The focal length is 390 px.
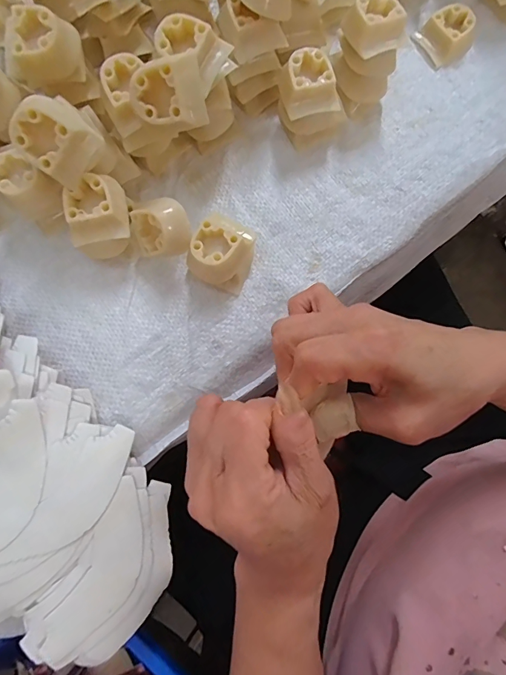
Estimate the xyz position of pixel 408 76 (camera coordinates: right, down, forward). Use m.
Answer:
(0.128, -0.216, 0.325)

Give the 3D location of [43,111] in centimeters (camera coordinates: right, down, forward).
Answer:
(-11.7, -12.6, 21.9)

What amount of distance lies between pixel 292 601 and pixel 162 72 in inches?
11.56

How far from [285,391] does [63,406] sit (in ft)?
0.512

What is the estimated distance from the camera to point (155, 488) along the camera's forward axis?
0.262 m

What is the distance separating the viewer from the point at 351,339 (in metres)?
0.180

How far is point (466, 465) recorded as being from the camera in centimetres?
32.6

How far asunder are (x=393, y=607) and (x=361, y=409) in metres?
0.136

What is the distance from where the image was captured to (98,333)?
0.277 meters

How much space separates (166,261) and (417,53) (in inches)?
10.70

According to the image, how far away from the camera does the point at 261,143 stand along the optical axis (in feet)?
1.023

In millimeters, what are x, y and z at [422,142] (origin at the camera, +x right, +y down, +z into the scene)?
(135, -155, 313)

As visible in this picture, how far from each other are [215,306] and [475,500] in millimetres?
226

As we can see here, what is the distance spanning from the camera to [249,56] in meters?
0.272

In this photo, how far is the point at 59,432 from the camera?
0.816 ft

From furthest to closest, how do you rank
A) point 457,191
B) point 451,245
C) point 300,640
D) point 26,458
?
point 451,245 > point 457,191 > point 26,458 > point 300,640

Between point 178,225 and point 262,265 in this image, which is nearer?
point 178,225

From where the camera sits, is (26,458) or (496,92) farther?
(496,92)

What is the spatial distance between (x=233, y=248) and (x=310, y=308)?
0.066 metres

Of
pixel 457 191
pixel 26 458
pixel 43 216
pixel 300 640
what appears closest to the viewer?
pixel 300 640

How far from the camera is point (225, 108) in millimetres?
275

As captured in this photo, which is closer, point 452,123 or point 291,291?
point 291,291

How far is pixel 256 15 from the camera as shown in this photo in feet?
0.841
